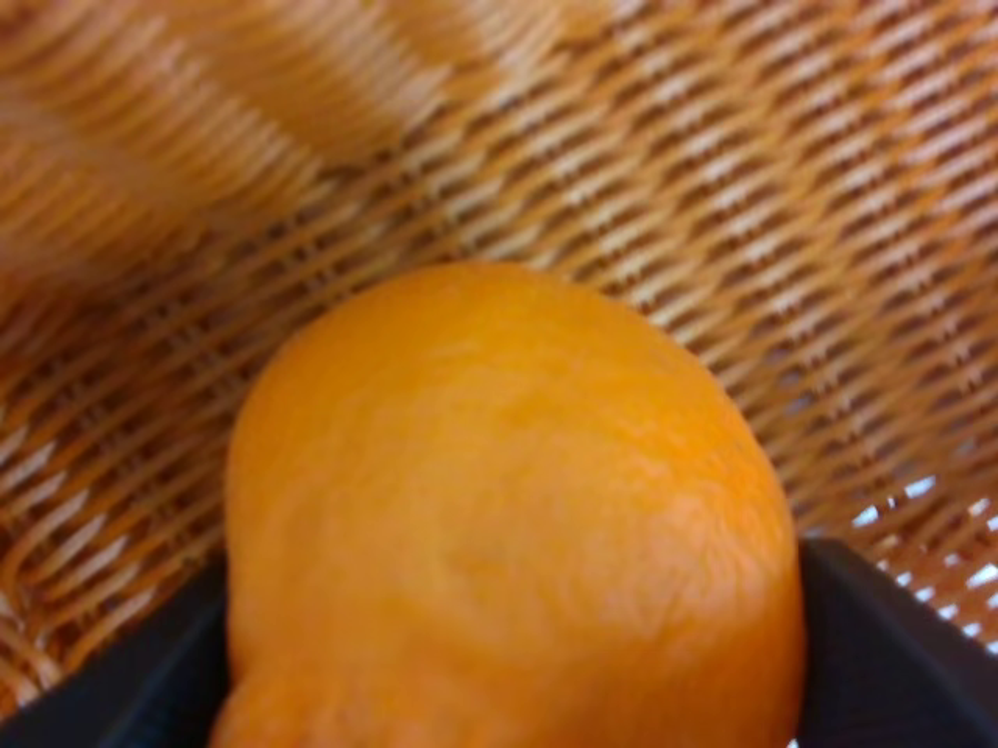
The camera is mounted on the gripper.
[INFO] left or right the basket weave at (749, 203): right
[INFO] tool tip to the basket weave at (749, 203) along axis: 1.9 in
